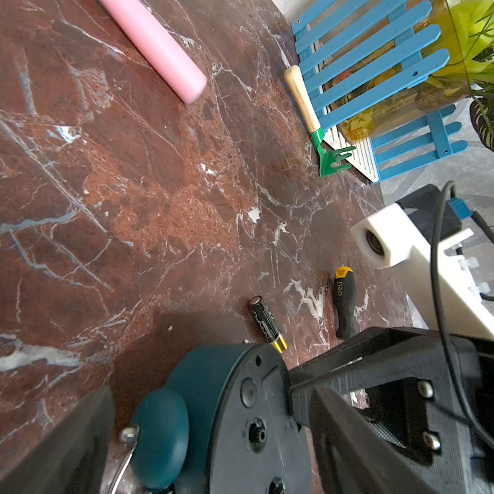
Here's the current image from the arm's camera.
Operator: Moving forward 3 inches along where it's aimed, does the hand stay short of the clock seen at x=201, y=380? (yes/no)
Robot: No
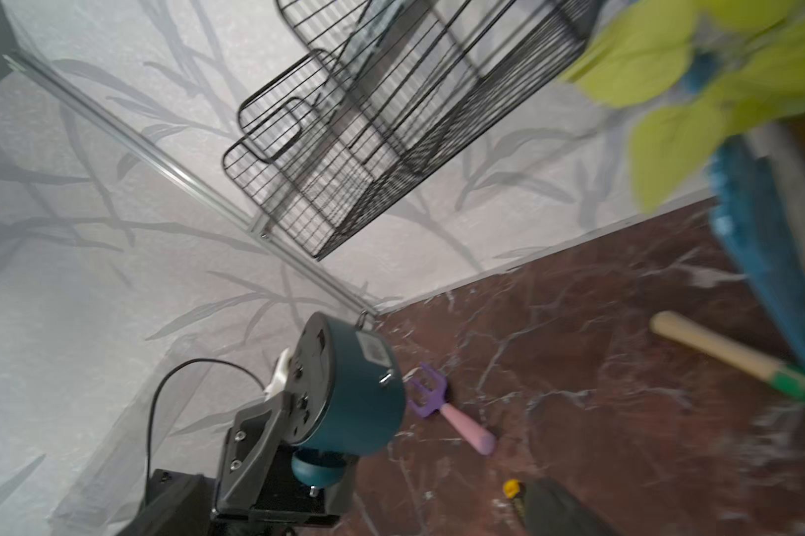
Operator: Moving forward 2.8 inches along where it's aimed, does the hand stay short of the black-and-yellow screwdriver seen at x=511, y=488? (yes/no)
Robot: Yes
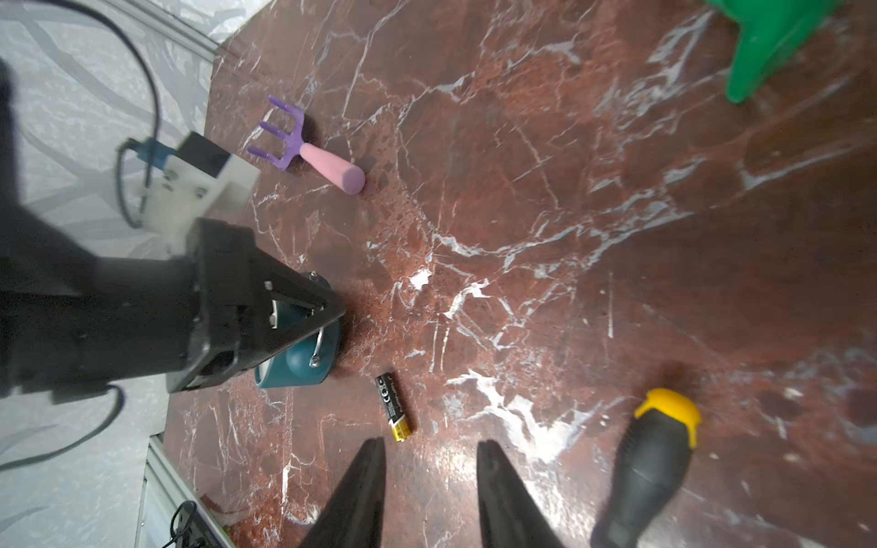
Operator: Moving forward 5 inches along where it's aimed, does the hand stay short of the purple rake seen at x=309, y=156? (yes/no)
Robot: Yes
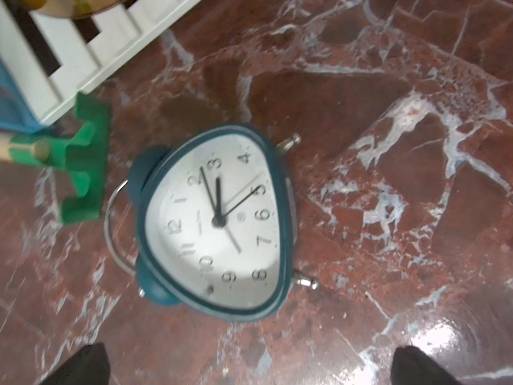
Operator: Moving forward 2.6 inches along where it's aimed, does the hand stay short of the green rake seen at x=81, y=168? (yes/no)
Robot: Yes
